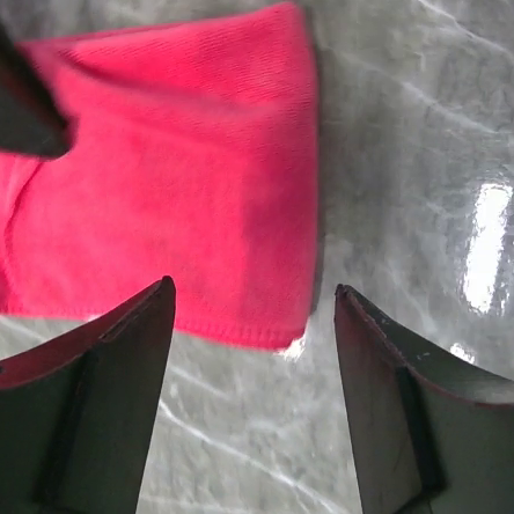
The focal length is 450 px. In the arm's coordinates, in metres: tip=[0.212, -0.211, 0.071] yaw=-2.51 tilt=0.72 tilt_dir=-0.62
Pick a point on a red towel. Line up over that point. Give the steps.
Red towel: pixel (186, 178)
Where the gripper would land: (287, 260)
Gap right in the picture ≈ -0.045 m
Gap up in the picture ≈ 0.033 m
Picture right, in the arm's axes = (cos(yaw), sin(yaw)) = (cos(-2.51), sin(-2.51)) = (-0.807, -0.590)
Picture up, in the arm's axes = (-sin(yaw), cos(yaw)) = (0.590, -0.807)
Move = gap right · picture right + gap up · picture up = -0.045 · (-0.807, -0.590) + 0.033 · (0.590, -0.807) = (0.056, 0.000) m
New position = tip + move = (0.212, -0.211) + (0.056, 0.000) = (0.268, -0.211) m
Length of the move = √(0.056² + 0.000²) = 0.056 m
Lined up to begin with (within 0.02 m)? 0.056 ≥ 0.02, so no
